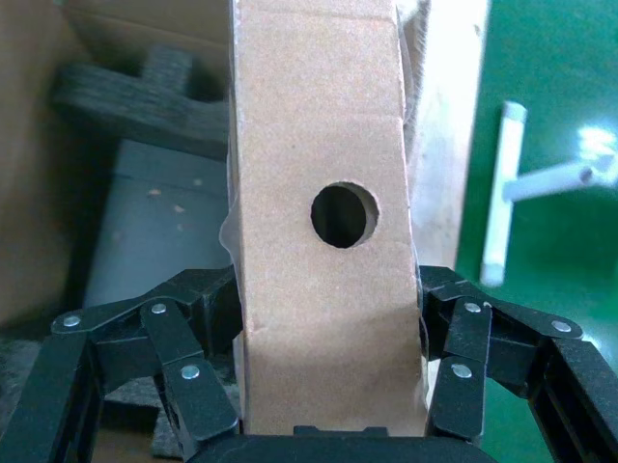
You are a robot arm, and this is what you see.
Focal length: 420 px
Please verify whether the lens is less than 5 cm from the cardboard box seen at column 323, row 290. No.
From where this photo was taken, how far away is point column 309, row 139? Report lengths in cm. Somewhere near 12.1 cm.
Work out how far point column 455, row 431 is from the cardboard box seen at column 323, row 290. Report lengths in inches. Looks like 2.1 in.
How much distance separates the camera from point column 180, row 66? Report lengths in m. 0.389 m or so.
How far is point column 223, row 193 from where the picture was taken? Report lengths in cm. The depth is 49.7 cm.
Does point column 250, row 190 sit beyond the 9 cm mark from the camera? Yes.
